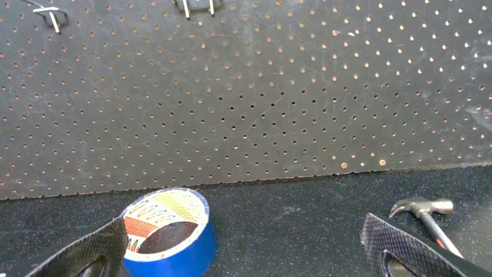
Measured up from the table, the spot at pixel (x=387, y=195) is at 0 inches.
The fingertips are 6 inches off the table.
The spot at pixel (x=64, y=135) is 3 inches above the table.
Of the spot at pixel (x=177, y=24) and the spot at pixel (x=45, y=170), the spot at pixel (x=177, y=24) is higher.
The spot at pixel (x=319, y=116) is 3 inches above the table.
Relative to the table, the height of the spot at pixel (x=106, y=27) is 8 inches.
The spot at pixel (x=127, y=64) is 7 inches above the table.
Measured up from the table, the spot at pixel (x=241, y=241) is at 0 inches.
